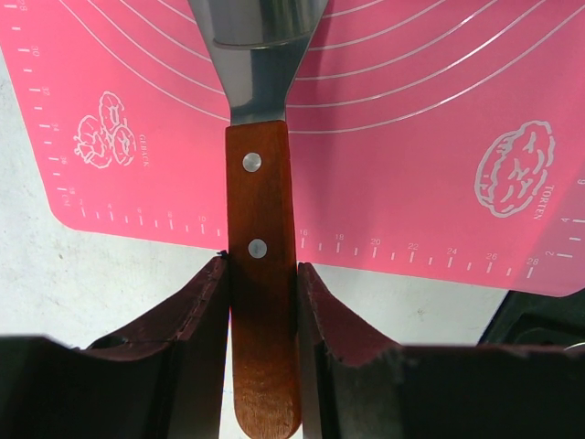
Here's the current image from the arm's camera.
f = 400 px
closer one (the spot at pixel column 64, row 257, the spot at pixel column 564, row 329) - The spot at pixel column 564, row 329
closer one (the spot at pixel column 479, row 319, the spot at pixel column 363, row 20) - The spot at pixel column 363, row 20
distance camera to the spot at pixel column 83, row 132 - 208 mm
